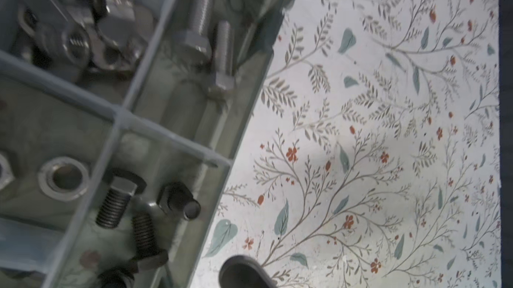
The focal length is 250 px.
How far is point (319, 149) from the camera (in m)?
0.255
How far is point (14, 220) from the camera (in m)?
0.143
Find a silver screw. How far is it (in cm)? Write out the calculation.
Location: (220, 86)
Opposite edges: (219, 98), (230, 24)
Size in pixels = √((230 - 219)² + (98 - 24)²) = 75 px
Actual size ≈ 5.2 cm
Distance from the camera = focal length · actual size / size in pixels = 250 · 5.2 / 75 = 17.3 cm
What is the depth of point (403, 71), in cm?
31.6
